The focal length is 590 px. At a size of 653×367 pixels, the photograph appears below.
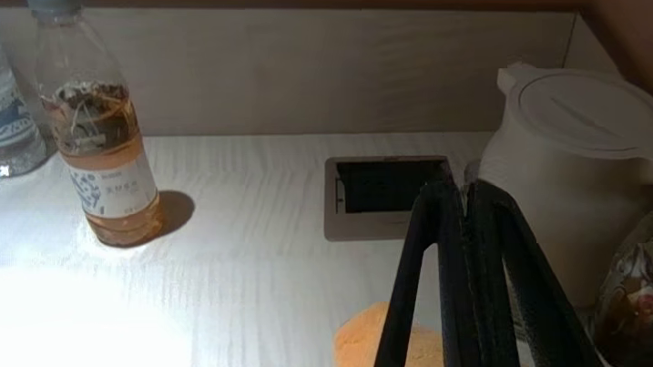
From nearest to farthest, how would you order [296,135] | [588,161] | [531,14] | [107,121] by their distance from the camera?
[588,161]
[107,121]
[531,14]
[296,135]

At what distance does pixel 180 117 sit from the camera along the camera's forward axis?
0.70 meters

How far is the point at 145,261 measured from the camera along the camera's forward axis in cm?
56.4

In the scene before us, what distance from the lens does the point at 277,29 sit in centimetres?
63.2

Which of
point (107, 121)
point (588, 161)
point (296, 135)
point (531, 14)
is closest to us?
point (588, 161)

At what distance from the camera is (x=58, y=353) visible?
48.9cm

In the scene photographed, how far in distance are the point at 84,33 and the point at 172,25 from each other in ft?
0.54

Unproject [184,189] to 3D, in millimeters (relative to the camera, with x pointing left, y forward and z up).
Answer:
(145, 644, -8)

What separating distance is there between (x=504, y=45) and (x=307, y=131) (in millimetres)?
246

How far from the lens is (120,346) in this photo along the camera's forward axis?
49.1cm

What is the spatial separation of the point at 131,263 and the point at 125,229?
0.03 metres

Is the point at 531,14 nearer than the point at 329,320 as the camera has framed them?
No

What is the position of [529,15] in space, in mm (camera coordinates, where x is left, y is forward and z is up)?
(-214, 607, 178)

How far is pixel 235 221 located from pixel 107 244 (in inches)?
4.59

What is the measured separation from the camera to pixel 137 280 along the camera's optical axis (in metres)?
0.55

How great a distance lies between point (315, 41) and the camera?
639 millimetres

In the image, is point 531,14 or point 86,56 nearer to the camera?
point 86,56

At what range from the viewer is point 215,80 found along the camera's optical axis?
0.67 m

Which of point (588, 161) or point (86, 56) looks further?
point (86, 56)

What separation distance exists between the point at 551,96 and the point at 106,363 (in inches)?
15.53

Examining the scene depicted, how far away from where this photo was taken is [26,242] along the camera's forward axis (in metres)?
0.59

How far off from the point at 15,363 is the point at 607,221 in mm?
455

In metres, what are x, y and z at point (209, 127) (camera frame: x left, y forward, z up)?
(0.131, 0.710, 0.063)
